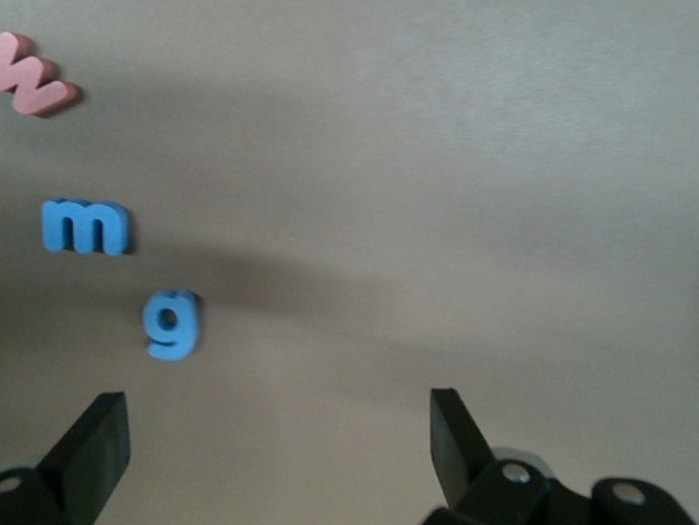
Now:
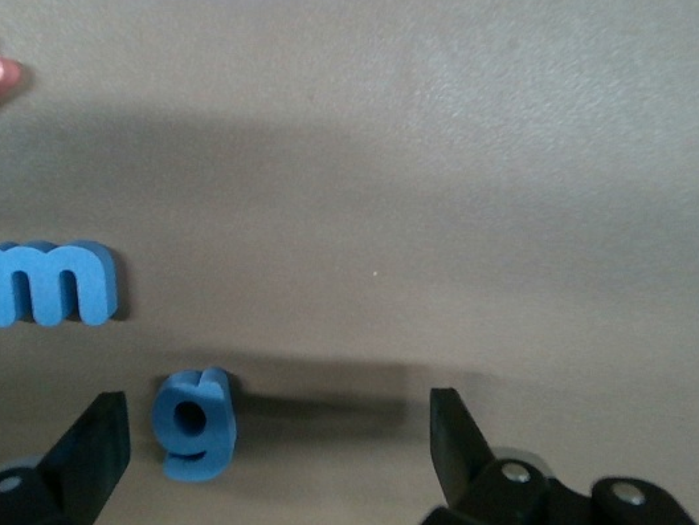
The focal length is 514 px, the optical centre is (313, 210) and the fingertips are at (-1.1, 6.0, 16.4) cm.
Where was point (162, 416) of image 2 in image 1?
[149, 317]
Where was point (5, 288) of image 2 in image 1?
[57, 227]
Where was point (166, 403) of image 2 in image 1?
[152, 309]
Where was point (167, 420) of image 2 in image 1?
[152, 319]
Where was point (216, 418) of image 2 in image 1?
[185, 321]
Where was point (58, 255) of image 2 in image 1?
[92, 209]
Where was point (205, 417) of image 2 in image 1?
[177, 320]
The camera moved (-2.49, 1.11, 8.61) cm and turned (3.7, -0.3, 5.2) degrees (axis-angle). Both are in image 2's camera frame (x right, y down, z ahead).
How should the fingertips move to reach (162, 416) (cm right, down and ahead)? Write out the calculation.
In image 1: (149, 317)
Lens distortion: small
Without the rotation = (149, 317) rotated by (-3.7, 0.3, -5.2) degrees = (161, 367)
Parallax in y = 367 - 416 = -49 px
Pixels from centre = 367 - 210 = 157 px
Depth = (focal length * move down - pixels from centre * move ahead) / parallax = (514 * 1.11 - 157 * 8.61) / (-49) = (570.54 - 1351.77) / (-49) = -781.23 / (-49) = 15.9 cm
Right of the camera = (x - centre x) * depth / focal length = (162 - 313) * 15.9 / 514 = -4.7 cm
Down from the camera = (y - centre y) * depth / focal length = (416 - 210) * 15.9 / 514 = 6.4 cm
From the fingertips = (right, down, depth) - fingertips = (-4.7, 6.4, 15.9) - (-1.1, 6.0, 16.4) = (-3.6, 0.4, -0.5) cm
Between the fingers? maybe
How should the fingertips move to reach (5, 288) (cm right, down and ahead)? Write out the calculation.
In image 1: (57, 227)
Lens distortion: small
Without the rotation = (57, 227) rotated by (-3.7, 0.3, -5.2) degrees = (63, 283)
Parallax in x = 63 - 5 = 58 px
Pixels from centre = 63 - 313 = -250 px
Depth = (focal length * move right - pixels from centre * move ahead) / parallax = (514 * (-2.49) - (-250) * 8.61) / 58 = (-1279.86 - (-2152.5)) / 58 = 872.64 / 58 = 15.0 cm
Right of the camera = (x - centre x) * depth / focal length = (5 - 313) * 15.0 / 514 = -9.0 cm
Down from the camera = (y - centre y) * depth / focal length = (288 - 210) * 15.0 / 514 = 2.3 cm
From the fingertips = (right, down, depth) - fingertips = (-9.0, 2.3, 15.0) - (-1.1, 6.0, 16.4) = (-7.9, -3.7, -1.4) cm
Between the fingers? no
